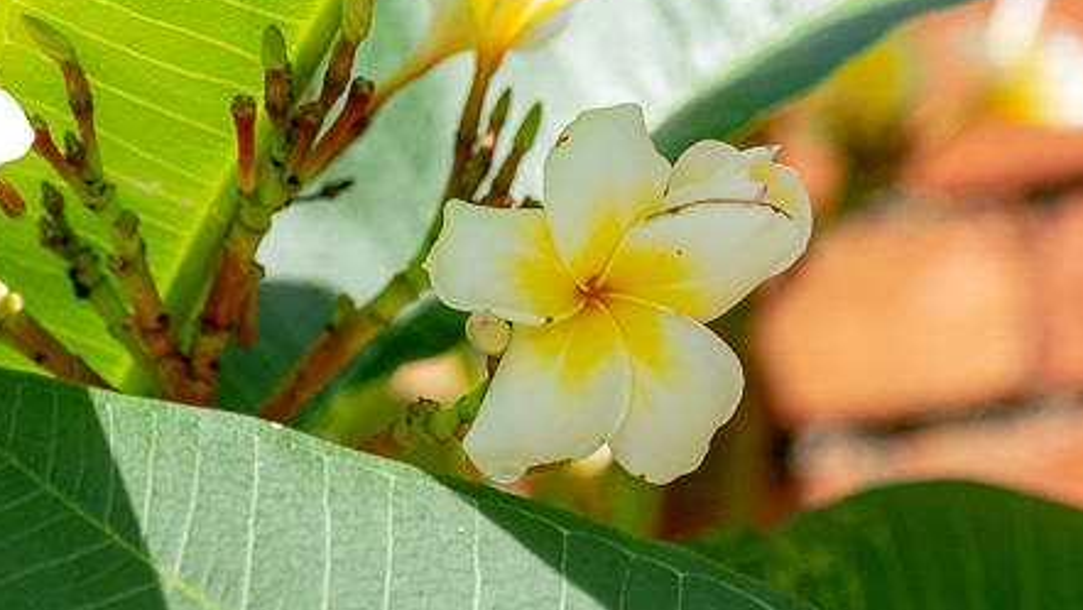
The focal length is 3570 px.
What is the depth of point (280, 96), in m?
0.597
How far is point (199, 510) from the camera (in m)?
0.558
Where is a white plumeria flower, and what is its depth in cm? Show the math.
Position in the image: (618, 297)
Edge pixels: (496, 478), (721, 145)
Span in the image = √((721 - 496)² + (478 - 145)²) = 402 px
True span ≈ 6.7 cm
Distance = focal length × true span / span in the image = 3570 × 6.7 / 402 = 59.5 cm
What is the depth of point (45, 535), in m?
0.551
